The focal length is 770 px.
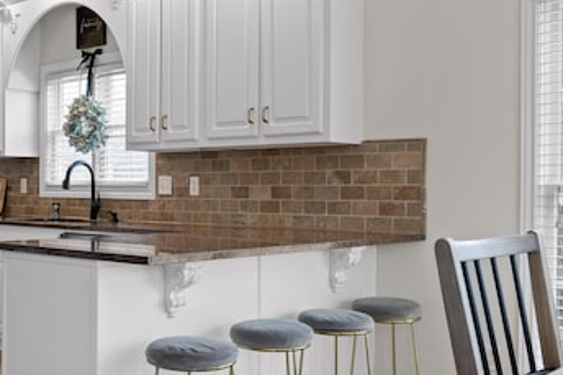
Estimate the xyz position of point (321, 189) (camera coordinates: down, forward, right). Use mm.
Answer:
(9, 4253, 212)

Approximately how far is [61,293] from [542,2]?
243 cm

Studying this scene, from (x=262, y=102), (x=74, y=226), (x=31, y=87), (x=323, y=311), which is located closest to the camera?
(x=323, y=311)

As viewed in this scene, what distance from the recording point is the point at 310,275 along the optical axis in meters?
3.61

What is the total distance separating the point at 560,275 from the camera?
3581 mm

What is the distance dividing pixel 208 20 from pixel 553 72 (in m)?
1.78

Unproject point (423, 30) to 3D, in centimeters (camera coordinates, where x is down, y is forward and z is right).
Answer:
(-77, 391, 69)

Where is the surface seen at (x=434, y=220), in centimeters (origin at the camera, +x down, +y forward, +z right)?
(16, 388, 74)

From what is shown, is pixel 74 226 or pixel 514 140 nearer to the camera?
pixel 514 140

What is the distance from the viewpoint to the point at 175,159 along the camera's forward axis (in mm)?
5005

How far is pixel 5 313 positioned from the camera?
9.92 feet

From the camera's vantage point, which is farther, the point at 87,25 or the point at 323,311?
the point at 87,25

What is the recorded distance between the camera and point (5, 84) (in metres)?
5.69

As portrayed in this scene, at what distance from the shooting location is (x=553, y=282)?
3.59 m

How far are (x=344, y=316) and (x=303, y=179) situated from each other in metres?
1.21

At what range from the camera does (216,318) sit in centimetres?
311

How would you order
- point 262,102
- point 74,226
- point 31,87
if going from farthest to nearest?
1. point 31,87
2. point 74,226
3. point 262,102

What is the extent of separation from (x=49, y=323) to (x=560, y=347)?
5.90 feet

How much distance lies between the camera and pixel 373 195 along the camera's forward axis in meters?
4.05

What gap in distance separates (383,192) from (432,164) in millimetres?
294

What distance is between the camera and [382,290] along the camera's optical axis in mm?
4044

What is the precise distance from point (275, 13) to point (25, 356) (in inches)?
82.7

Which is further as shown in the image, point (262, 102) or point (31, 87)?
point (31, 87)
